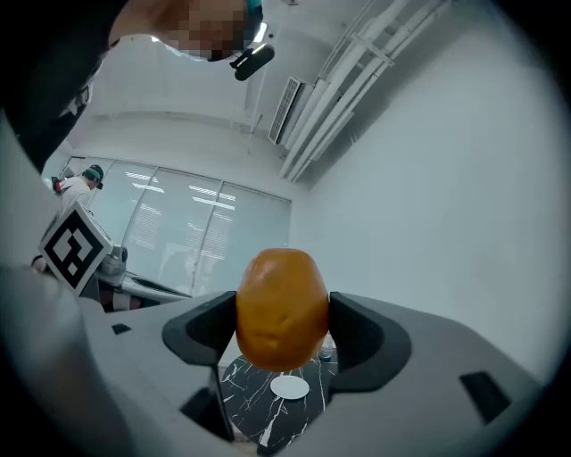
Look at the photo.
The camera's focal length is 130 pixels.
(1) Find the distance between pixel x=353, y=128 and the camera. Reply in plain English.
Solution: Pixel x=353, y=128 has a depth from the camera of 1.39 m.
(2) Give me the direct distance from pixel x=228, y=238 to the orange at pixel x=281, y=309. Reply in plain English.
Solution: The direct distance between pixel x=228, y=238 and the orange at pixel x=281, y=309 works out to 1.72 m.
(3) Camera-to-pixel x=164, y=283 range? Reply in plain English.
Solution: The distance between the camera and pixel x=164, y=283 comes out to 1.19 m.
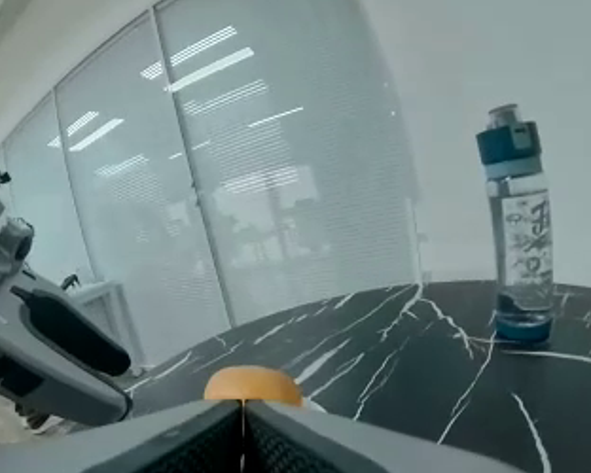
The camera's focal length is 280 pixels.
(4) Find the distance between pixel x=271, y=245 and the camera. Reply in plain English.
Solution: Pixel x=271, y=245 has a depth from the camera of 1.48 m.
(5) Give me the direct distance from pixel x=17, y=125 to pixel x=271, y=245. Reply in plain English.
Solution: The direct distance between pixel x=17, y=125 and pixel x=271, y=245 works out to 2.72 m.
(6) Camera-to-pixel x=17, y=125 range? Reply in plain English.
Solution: The distance between the camera and pixel x=17, y=125 comes out to 1.88 m.
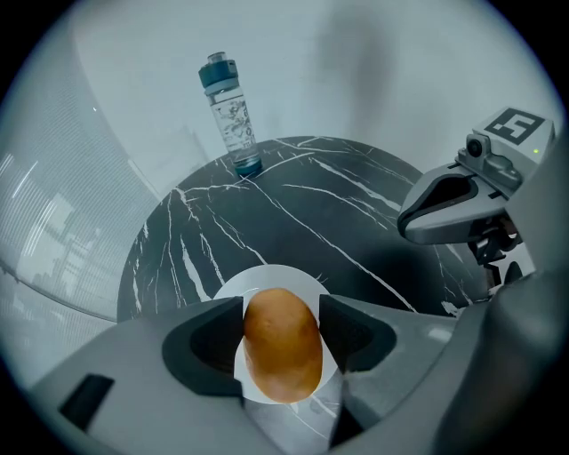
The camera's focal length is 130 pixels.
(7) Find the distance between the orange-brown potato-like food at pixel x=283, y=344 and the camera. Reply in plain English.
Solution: The orange-brown potato-like food at pixel x=283, y=344 has a depth from the camera of 0.07 m.
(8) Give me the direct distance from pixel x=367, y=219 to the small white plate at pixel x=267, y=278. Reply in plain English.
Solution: The direct distance between pixel x=367, y=219 and the small white plate at pixel x=267, y=278 works out to 0.17 m.
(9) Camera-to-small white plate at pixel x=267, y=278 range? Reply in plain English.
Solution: The distance between the camera and the small white plate at pixel x=267, y=278 comes out to 0.15 m.
